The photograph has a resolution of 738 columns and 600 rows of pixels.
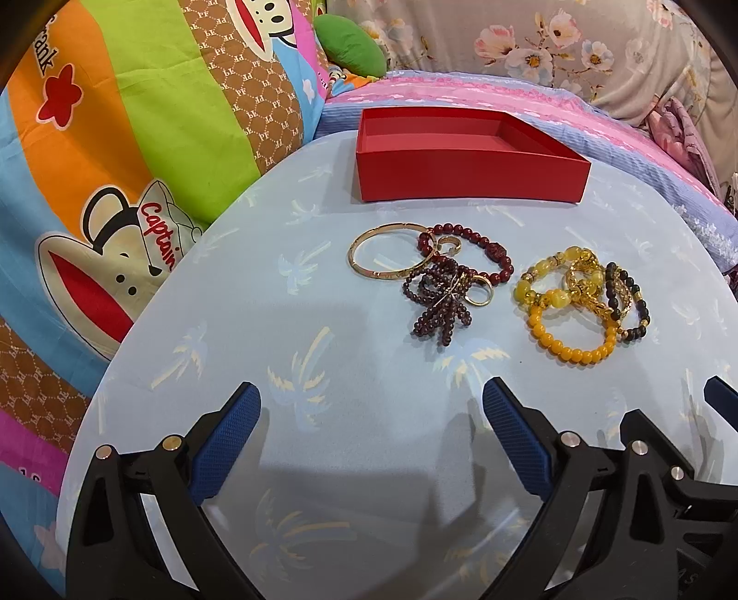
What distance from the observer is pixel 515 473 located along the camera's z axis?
96mm

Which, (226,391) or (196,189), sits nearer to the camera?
(226,391)

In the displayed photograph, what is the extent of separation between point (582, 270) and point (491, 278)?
0.270 ft

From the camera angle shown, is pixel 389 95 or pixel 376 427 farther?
pixel 389 95

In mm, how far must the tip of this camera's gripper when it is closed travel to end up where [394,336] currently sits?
31

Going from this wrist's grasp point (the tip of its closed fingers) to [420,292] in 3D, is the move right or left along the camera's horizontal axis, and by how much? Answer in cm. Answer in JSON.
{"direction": "right", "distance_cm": 3.1}

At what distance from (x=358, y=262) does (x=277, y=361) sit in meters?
0.09

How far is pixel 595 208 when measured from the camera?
230 mm

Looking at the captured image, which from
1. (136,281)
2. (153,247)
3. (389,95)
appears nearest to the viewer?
(136,281)

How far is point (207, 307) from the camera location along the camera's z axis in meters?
0.18

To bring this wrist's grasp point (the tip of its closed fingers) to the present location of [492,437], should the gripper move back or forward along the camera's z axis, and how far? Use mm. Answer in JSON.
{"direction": "back", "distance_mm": 21}

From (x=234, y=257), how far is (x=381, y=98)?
504 mm

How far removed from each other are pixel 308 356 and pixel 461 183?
195mm

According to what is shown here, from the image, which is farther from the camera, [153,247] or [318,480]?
[153,247]

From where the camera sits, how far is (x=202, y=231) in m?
0.29

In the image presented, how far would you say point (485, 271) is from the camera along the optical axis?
0.18m

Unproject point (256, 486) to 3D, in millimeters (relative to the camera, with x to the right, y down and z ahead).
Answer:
(-52, 85, 102)

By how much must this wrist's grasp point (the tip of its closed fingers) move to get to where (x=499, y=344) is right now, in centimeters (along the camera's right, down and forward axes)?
(7.2, -1.1, 1.2)

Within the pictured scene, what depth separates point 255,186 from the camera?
0.31 metres

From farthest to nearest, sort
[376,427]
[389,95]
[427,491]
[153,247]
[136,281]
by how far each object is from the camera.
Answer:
[389,95], [153,247], [136,281], [376,427], [427,491]

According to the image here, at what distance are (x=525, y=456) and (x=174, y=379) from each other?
185 mm

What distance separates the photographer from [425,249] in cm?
19.2

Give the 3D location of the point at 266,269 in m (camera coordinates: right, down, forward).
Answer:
(-0.076, -0.023, 0.199)

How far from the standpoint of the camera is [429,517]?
9.0 centimetres

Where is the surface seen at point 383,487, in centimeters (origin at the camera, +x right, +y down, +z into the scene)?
(0.6, 7.9, 10.1)

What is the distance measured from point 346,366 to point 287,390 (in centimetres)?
3.3

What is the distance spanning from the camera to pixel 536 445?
0.07 m
